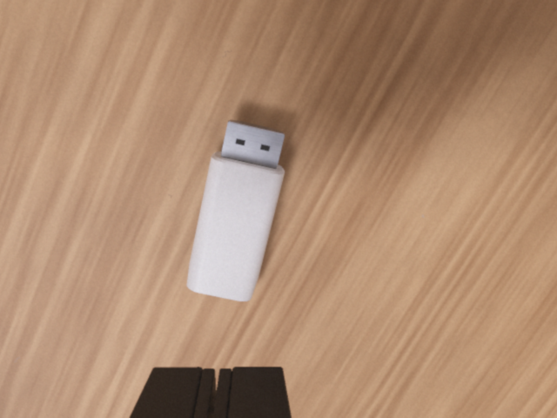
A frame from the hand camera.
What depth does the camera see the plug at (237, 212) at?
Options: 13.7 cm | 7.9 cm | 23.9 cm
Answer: 13.7 cm
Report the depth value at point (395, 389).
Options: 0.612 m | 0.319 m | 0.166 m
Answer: 0.166 m
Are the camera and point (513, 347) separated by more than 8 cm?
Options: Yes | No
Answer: Yes
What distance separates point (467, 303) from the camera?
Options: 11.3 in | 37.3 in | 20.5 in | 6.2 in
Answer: 6.2 in
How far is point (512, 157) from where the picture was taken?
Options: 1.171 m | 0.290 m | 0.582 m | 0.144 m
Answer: 0.144 m
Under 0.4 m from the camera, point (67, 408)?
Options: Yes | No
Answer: Yes
